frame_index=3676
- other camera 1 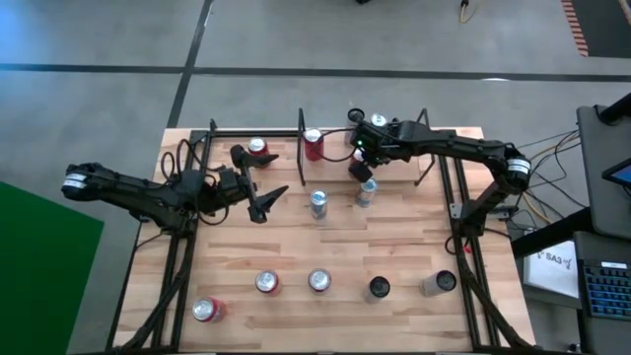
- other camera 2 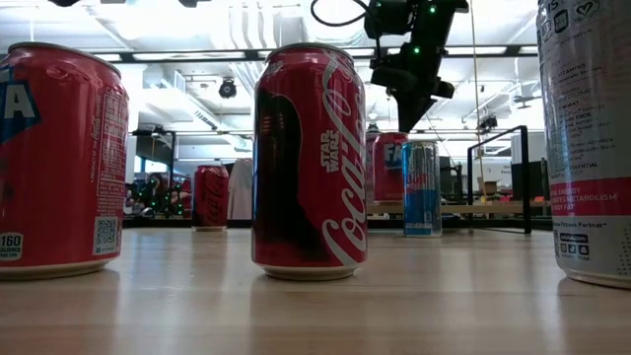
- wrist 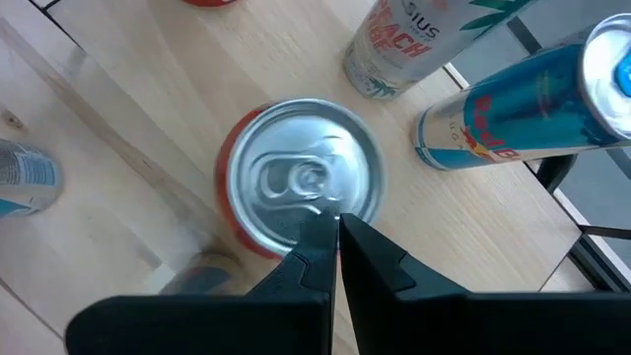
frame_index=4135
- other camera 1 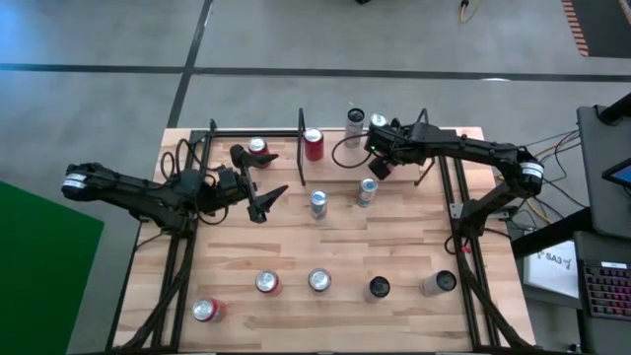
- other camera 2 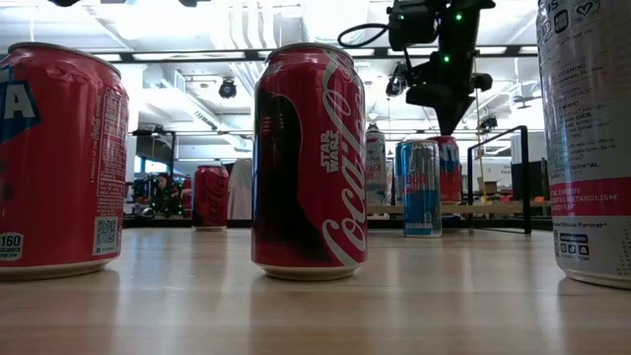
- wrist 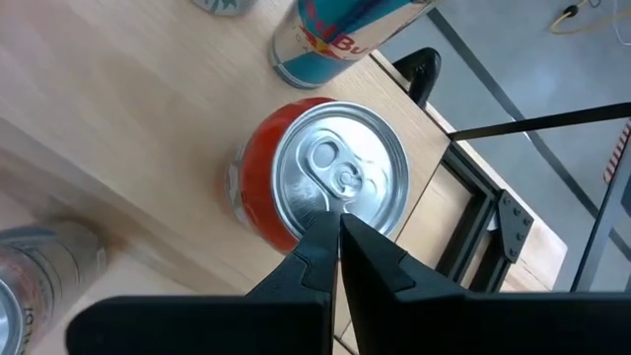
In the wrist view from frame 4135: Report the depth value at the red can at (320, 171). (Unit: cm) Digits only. 11.9
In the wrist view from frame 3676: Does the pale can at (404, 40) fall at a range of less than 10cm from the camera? No.
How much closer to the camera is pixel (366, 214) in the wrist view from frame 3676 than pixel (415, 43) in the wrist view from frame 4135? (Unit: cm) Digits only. 131.5
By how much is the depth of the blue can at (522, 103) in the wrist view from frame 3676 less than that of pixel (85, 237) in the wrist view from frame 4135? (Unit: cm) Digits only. 4.1
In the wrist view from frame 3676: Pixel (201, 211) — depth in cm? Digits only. 26.0
